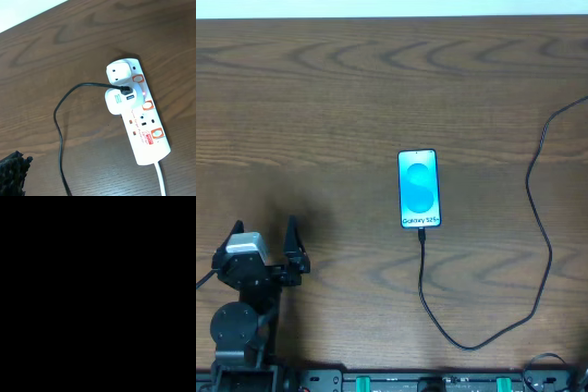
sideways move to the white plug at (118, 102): right 2 cm
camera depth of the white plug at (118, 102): 31 cm
